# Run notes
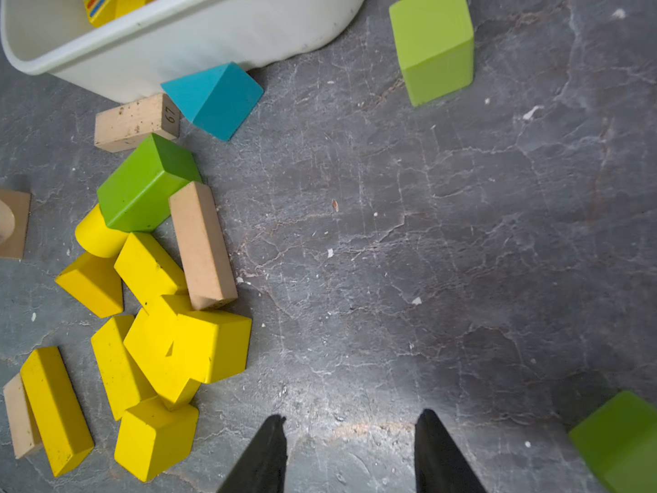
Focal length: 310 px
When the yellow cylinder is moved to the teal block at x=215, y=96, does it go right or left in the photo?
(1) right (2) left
1
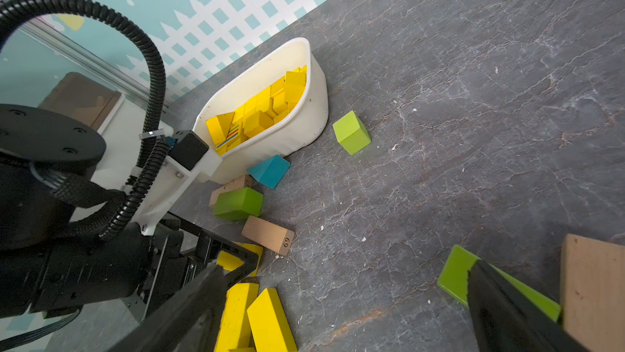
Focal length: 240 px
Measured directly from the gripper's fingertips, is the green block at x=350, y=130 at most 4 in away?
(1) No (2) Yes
1
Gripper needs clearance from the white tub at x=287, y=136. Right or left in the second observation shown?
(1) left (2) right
2
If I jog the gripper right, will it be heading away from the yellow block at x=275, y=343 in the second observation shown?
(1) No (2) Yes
2
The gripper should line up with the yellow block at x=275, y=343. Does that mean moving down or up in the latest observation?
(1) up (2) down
2
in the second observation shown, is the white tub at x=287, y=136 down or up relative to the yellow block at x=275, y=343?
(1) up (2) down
1
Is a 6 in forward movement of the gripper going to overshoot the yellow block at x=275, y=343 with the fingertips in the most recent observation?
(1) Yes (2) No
1
